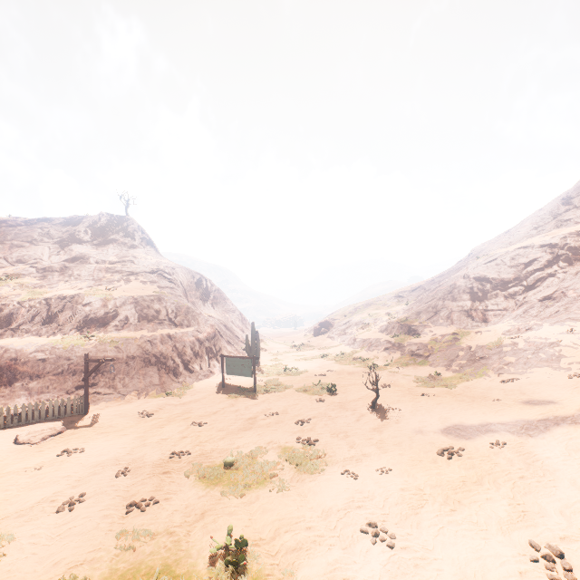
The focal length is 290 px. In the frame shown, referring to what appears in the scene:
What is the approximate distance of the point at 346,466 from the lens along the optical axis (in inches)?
353

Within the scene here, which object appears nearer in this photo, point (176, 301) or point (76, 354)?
point (76, 354)

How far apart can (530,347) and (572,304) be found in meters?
5.42

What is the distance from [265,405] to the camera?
50.4 ft

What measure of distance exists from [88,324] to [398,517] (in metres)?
22.9

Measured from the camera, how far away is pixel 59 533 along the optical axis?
6.62 m

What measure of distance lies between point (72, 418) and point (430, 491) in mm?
15875

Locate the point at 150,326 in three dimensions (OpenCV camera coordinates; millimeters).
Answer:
(-11078, 2923, 23094)

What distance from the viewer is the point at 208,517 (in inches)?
277

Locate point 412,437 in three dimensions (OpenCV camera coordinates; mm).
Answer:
(4519, 5419, 10672)

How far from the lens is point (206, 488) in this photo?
8164 mm

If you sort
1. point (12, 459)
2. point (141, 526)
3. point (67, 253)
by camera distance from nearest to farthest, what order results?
point (141, 526) → point (12, 459) → point (67, 253)

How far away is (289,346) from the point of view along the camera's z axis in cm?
4238

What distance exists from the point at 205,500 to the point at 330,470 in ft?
11.9

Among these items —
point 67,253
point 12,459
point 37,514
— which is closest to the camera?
point 37,514

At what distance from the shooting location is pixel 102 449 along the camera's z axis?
35.6 ft

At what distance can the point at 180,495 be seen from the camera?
7.92 m

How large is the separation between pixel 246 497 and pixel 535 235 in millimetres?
43047

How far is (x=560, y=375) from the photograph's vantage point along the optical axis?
44.9 feet

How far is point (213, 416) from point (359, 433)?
23.0ft

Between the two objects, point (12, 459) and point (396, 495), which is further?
point (12, 459)

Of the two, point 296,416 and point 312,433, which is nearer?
point 312,433

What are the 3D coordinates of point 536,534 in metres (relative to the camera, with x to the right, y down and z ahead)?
(5.01, 4.98, 5.91)
